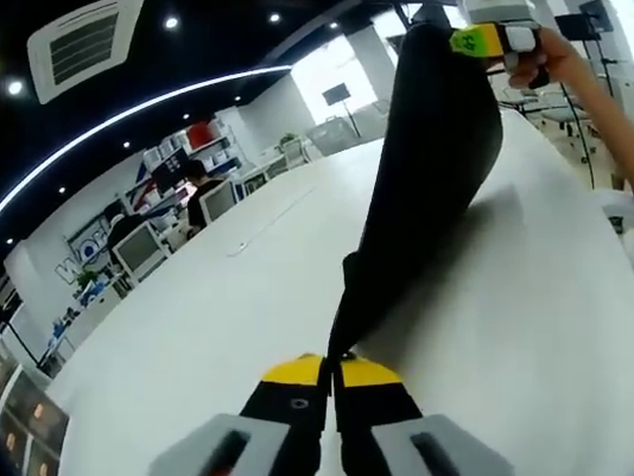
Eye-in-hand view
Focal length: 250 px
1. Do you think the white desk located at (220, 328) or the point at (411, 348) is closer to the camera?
point at (411, 348)
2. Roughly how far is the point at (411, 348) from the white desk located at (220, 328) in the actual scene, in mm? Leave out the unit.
224
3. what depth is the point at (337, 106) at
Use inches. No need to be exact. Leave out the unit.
198
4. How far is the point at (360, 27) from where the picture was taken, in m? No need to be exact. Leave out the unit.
3.64
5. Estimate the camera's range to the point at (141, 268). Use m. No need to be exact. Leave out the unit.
1.85
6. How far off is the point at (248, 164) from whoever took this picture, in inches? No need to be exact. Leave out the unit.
218
